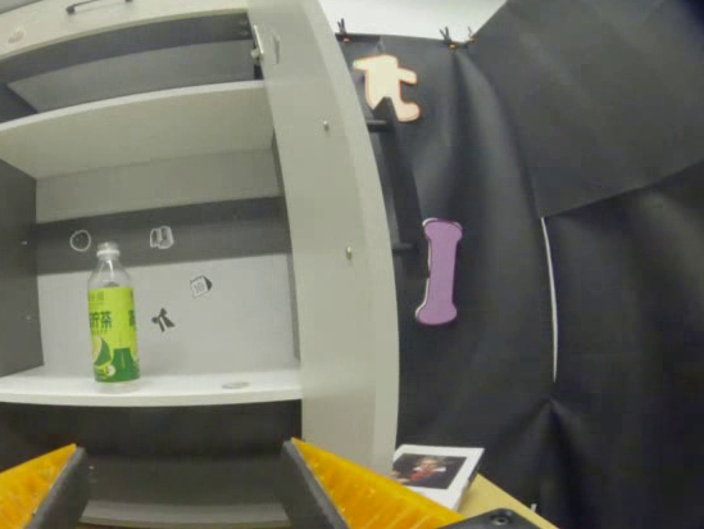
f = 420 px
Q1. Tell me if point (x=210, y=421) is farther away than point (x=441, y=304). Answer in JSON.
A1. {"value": false}

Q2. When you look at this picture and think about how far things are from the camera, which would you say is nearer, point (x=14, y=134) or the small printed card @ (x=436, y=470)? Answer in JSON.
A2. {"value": "point (x=14, y=134)"}

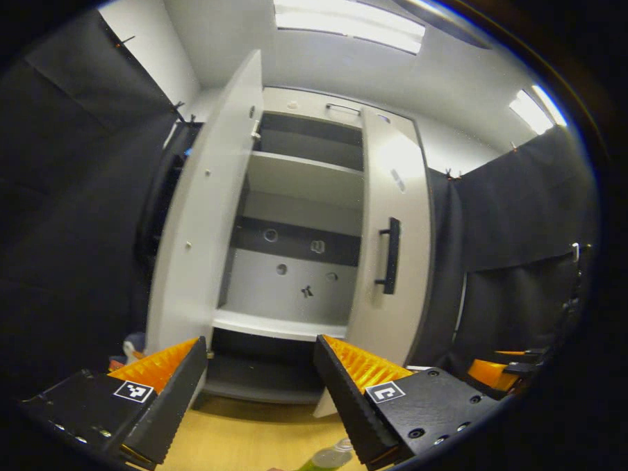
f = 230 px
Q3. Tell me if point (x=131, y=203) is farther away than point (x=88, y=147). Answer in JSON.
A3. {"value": true}

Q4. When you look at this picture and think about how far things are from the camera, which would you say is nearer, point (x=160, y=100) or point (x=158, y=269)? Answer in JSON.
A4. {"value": "point (x=158, y=269)"}

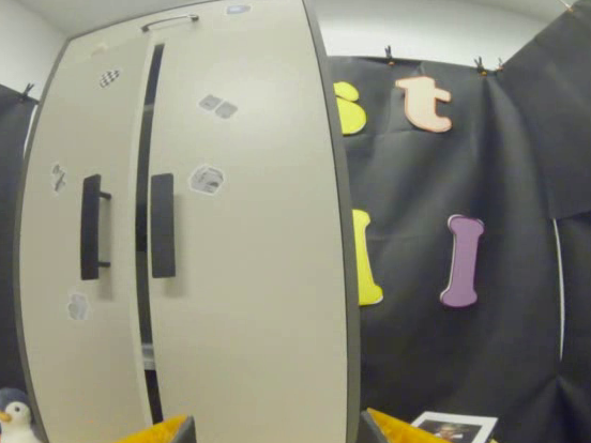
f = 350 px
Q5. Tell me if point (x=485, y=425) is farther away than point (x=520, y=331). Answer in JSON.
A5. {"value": false}

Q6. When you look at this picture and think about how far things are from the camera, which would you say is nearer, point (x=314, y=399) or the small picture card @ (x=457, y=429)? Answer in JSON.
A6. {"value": "point (x=314, y=399)"}

